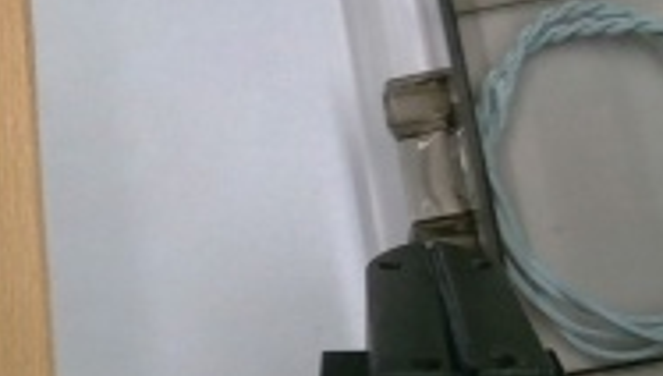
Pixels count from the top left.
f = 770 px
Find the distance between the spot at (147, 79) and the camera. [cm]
Depth: 15.5 centimetres.
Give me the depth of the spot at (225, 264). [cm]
The camera is 14.4 centimetres from the spot at (225, 264).
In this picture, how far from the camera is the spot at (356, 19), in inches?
The camera is 6.1 inches from the spot at (356, 19).
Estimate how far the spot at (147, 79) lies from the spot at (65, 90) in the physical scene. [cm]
Looks like 1.6 centimetres.
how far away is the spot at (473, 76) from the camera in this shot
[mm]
Estimated at 149 millimetres.
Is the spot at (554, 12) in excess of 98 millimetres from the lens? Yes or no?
yes
